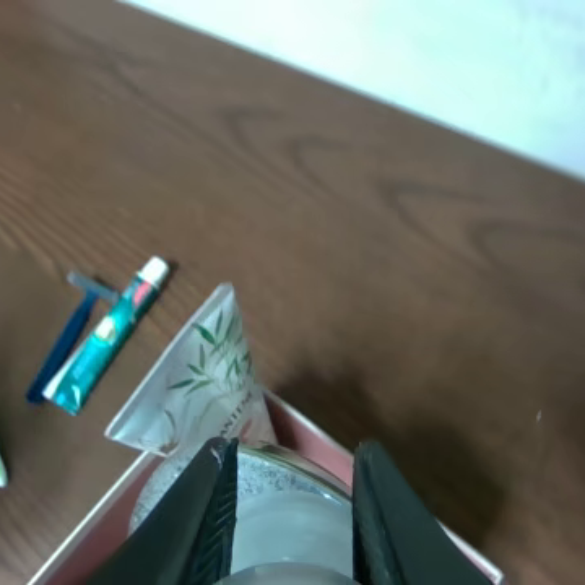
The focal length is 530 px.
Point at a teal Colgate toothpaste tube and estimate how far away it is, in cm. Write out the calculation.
Location: (69, 389)
Opposite edges: (58, 404), (157, 258)
Apparent size = √((157 − 58)² + (404 − 258)²) = 176 px
Real size ≈ 14.2 cm
Distance from the camera = focal length × real size / apparent size = 530 × 14.2 / 176 = 42.8 cm
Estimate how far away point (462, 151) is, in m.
0.51
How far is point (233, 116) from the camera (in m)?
0.56
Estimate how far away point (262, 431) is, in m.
0.29
